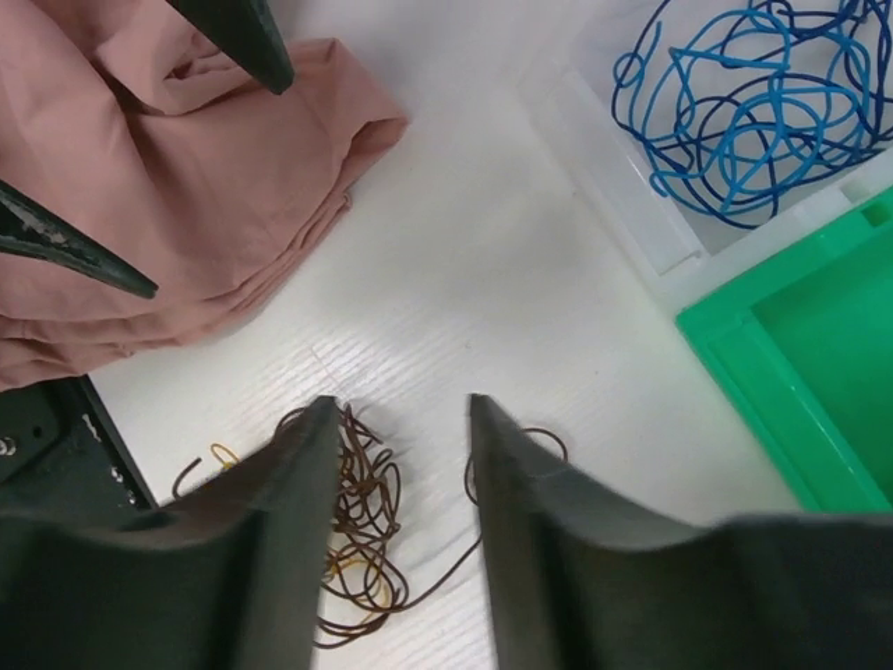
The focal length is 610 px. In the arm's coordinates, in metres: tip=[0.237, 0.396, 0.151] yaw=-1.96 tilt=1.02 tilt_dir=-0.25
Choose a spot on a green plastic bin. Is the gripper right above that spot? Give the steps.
Green plastic bin: at (847, 335)
Spot straight below the gripper: (470, 405)
Error right in the image ≈ 0.160 m
Error up in the image ≈ 0.029 m
Image right, in the arm's axes = (cos(yaw), sin(yaw)) = (cos(-1.96), sin(-1.96)) = (-0.379, -0.925)
Image up, in the arm's axes = (-sin(yaw), cos(yaw)) = (0.925, -0.379)
Move = error right * image right + error up * image up = 0.160 * (-0.379, -0.925) + 0.029 * (0.925, -0.379) = (-0.034, -0.159) m
Goal = tip + move = (0.237, 0.396) + (-0.034, -0.159) = (0.203, 0.237) m
Distance to move = sqrt((-0.034)^2 + (-0.159)^2) = 0.163 m
Lined up (within 0.02 m)? 0.163 >= 0.02, so no
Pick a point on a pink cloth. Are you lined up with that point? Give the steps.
Pink cloth: at (78, 91)
Spot straight below the gripper: (470, 405)
Error right in the image ≈ -0.191 m
Error up in the image ≈ 0.160 m
Image right, in the arm's axes = (cos(yaw), sin(yaw)) = (cos(-1.96), sin(-1.96)) = (-0.379, -0.925)
Image up, in the arm's axes = (-sin(yaw), cos(yaw)) = (0.925, -0.379)
Move = error right * image right + error up * image up = -0.191 * (-0.379, -0.925) + 0.160 * (0.925, -0.379) = (0.220, 0.116) m
Goal = tip + move = (0.237, 0.396) + (0.220, 0.116) = (0.457, 0.512) m
Distance to move = sqrt(0.220^2 + 0.116^2) = 0.249 m
Lined up (within 0.02 m)? 0.249 >= 0.02, so no
